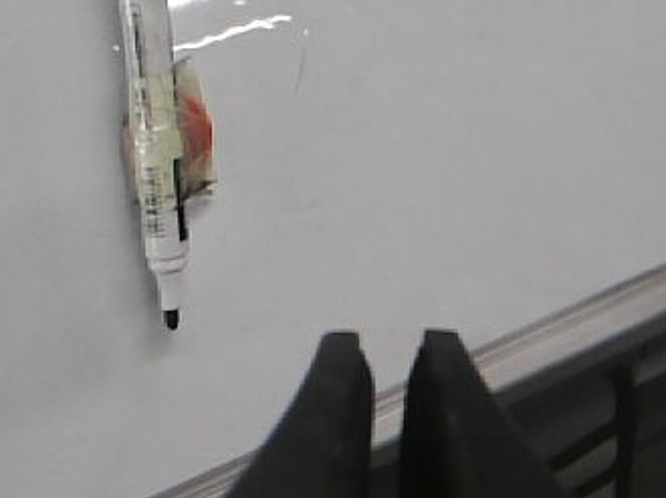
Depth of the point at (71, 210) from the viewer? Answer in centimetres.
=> Approx. 34.4 cm
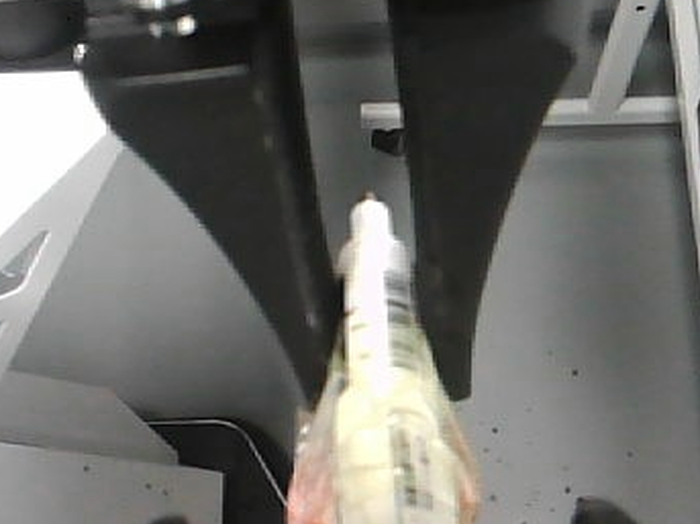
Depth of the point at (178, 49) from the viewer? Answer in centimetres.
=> Approx. 11.2 cm
